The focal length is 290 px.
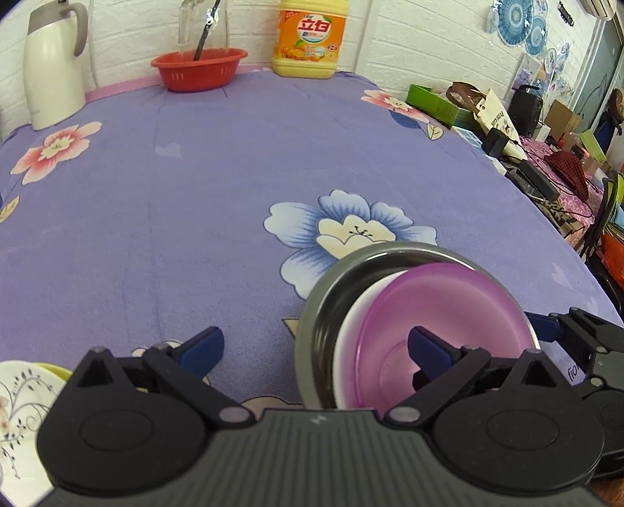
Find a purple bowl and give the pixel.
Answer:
(448, 311)

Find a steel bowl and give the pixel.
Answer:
(332,281)

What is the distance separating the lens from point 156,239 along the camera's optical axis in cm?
19.3

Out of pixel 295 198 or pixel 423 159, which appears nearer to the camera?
pixel 295 198

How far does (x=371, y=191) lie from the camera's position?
277 mm

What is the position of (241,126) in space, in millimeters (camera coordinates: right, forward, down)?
(-101, 332, -168)

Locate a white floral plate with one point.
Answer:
(19, 406)

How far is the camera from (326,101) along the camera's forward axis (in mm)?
438

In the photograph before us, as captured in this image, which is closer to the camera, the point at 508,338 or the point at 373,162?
the point at 508,338

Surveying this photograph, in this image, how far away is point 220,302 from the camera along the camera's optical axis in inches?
6.75

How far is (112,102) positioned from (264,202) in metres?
0.440

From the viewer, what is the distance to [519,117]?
1010 millimetres

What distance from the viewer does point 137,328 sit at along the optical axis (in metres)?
0.147

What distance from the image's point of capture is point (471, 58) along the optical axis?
30.07 inches

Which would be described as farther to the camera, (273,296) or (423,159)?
(423,159)

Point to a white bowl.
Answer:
(358, 307)

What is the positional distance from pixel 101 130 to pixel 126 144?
9.1 cm

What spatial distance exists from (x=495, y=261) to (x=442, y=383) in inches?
8.68

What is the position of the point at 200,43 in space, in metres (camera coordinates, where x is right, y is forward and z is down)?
(-0.215, 0.376, -0.382)

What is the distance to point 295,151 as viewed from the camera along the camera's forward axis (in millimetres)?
306

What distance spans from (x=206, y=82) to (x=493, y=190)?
48.6 centimetres
